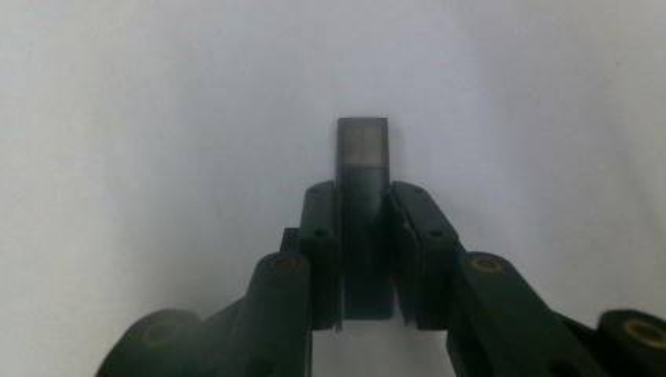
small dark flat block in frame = True.
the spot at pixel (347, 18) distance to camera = 11.8 cm.
